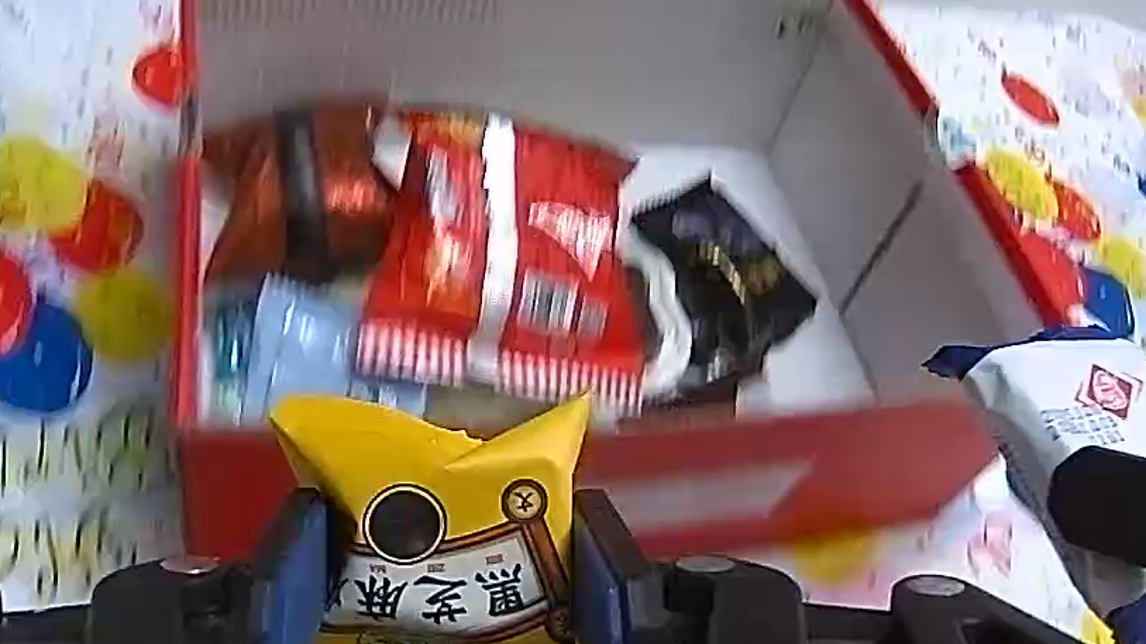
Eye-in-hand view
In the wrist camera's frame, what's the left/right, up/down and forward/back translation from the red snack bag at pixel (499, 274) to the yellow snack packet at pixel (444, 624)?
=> left by 1.7 cm, down by 4.5 cm, back by 19.8 cm
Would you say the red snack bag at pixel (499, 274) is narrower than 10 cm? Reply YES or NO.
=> YES
